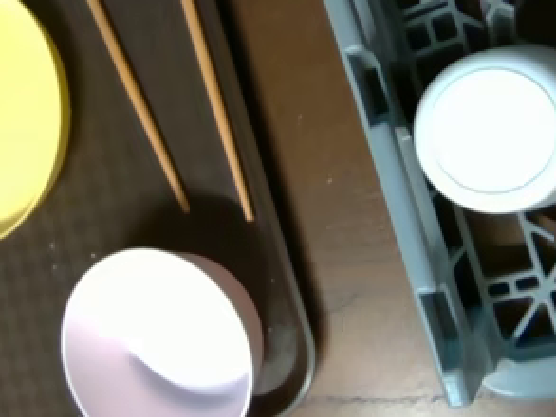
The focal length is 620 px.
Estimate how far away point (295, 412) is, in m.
0.356
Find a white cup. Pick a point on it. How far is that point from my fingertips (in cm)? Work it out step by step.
Where the fingertips would meet: pixel (273, 386), depth ≈ 9.5 cm
White cup: pixel (515, 108), depth ≈ 20.9 cm
Ahead = object depth - fingertip depth = 20.9 - 9.5 = 11.4 cm
Right of the fingertips ≈ 8.2 cm
Down from the fingertips ≈ -5.2 cm
Distance = √(ahead² + right² + down²) = √(11.4² + 8.2² + (-5.2)²) = 15.0 cm
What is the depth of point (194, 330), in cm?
37.1
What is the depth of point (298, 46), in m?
0.346
